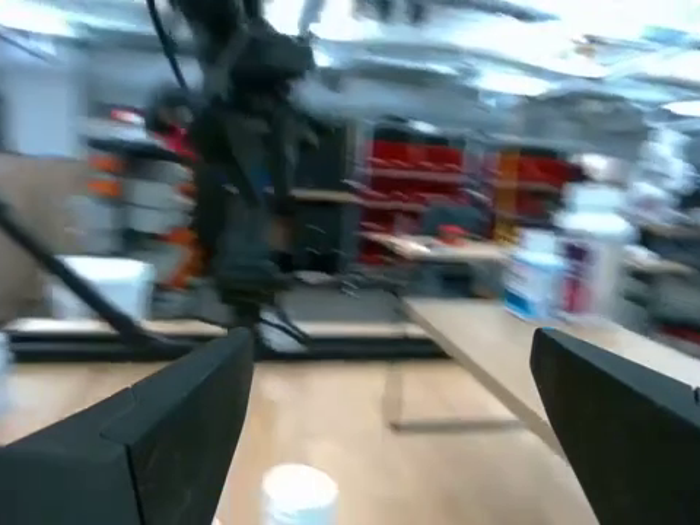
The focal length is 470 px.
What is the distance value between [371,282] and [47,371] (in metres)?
3.41

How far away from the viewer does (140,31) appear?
397.3 cm

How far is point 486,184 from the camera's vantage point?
424.8 cm

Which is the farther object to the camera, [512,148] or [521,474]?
[512,148]

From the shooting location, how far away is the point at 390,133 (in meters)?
4.02

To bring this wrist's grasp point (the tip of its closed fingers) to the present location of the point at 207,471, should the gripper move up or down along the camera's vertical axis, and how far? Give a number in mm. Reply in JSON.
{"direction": "down", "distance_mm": 17}

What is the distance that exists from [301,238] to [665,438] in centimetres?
374.6

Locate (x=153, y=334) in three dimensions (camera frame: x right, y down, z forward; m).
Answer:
(-0.274, 0.101, 0.653)

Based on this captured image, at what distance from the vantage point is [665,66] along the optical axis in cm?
429.2

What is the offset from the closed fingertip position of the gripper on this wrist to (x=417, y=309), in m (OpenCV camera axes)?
(0.056, 0.027, 0.351)

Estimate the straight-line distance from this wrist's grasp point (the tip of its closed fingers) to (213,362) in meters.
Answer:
0.04

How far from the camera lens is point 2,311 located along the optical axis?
284.5 centimetres

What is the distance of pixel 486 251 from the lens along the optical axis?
258.0cm

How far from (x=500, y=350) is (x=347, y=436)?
0.21 meters

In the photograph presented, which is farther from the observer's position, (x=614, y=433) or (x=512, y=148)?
(x=512, y=148)

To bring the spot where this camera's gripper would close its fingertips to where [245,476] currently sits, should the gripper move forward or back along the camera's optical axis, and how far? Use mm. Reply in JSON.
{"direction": "forward", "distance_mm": 304}

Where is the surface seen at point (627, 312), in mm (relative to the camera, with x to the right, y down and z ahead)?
(1874, 339, 3173)

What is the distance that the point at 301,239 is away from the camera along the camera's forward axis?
378.3 cm

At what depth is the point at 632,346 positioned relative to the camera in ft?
1.31

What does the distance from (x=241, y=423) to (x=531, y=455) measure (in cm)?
46.7

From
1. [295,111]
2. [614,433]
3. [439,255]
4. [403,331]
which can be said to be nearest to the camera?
[614,433]

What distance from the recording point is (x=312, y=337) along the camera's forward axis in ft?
2.35

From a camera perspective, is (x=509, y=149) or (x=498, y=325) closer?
(x=498, y=325)

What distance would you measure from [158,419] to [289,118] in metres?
0.42

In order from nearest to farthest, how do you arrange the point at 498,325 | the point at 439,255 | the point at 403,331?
the point at 498,325 < the point at 403,331 < the point at 439,255

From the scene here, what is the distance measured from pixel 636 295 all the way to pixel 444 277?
1.29 metres

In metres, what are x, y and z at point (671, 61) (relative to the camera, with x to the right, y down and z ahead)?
(2.899, -1.809, 4.233)
